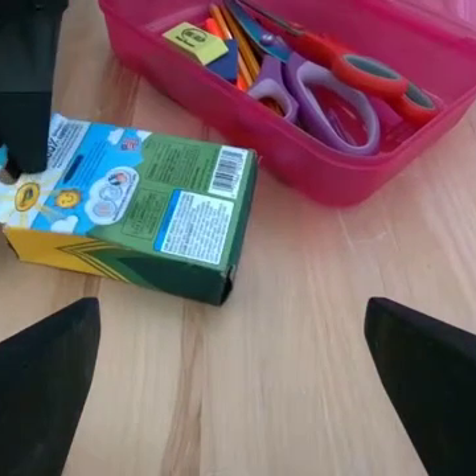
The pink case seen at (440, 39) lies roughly twenty-four centimetres from the fingertips.
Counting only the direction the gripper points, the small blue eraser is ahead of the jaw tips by nineteen centimetres.
